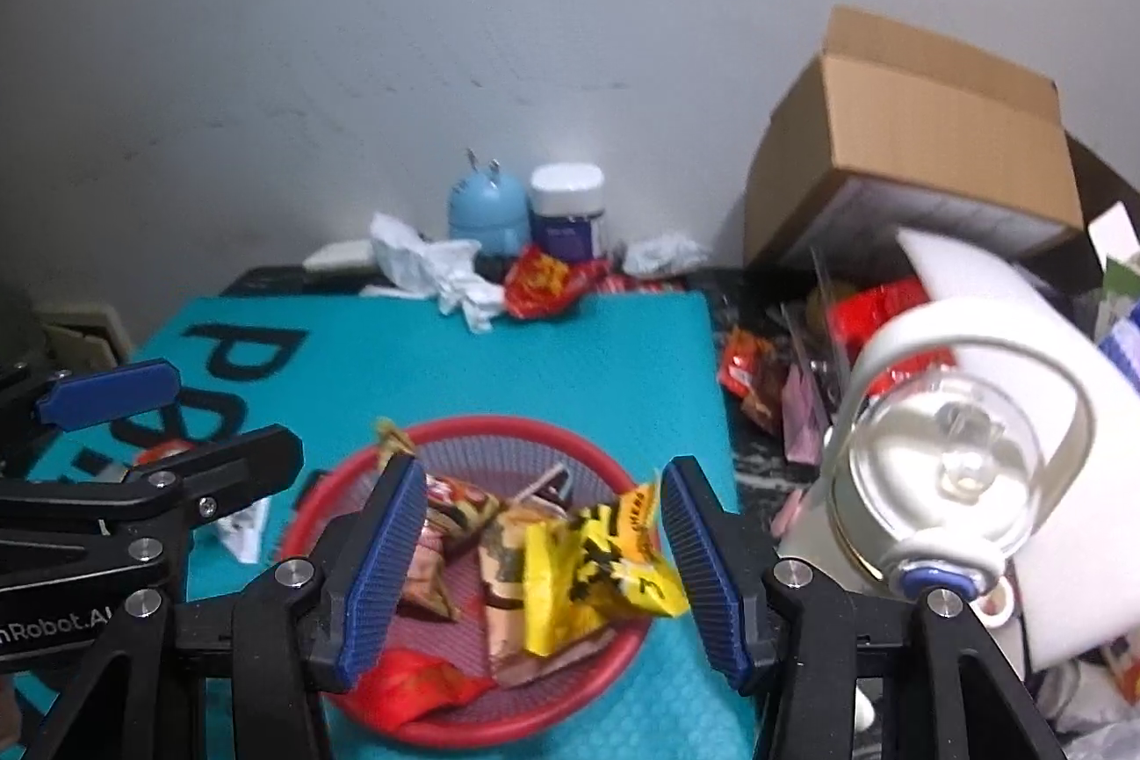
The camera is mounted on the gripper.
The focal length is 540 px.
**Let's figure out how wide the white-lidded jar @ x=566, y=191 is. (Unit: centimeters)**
6.7 centimeters

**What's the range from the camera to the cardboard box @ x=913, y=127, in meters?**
0.268 meters

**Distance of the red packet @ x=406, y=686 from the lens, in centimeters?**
17.1 centimeters

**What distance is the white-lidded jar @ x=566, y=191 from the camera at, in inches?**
18.8 inches

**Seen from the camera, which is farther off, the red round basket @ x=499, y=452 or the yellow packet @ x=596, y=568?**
the red round basket

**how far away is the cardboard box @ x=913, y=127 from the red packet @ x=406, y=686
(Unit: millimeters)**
403 millimeters

